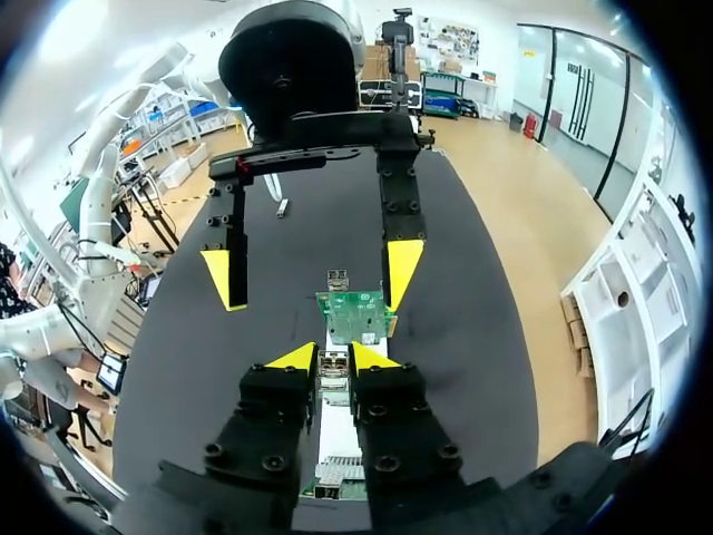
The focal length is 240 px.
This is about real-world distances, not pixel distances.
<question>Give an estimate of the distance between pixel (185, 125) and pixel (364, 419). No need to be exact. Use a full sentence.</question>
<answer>A straight line from pixel (185, 125) to pixel (364, 419) would be 4571mm long.</answer>
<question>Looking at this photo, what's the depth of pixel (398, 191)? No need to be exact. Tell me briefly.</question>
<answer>Pixel (398, 191) lies at roughly 118mm from the camera.</answer>
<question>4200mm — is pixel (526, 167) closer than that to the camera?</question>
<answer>yes</answer>
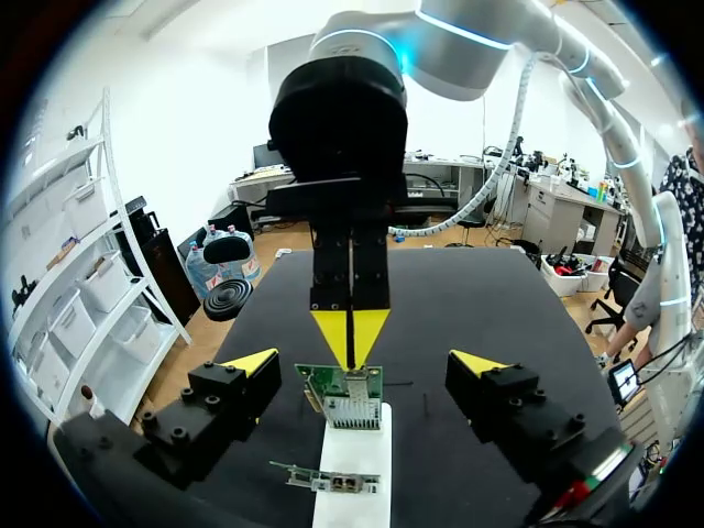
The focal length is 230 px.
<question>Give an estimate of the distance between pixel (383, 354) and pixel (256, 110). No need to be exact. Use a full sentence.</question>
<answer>A straight line from pixel (383, 354) to pixel (256, 110) would be 3412mm long.</answer>
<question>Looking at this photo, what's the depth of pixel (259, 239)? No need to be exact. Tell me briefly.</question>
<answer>Pixel (259, 239) lies at roughly 2607mm from the camera.</answer>
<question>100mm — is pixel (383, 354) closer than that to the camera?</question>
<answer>no</answer>
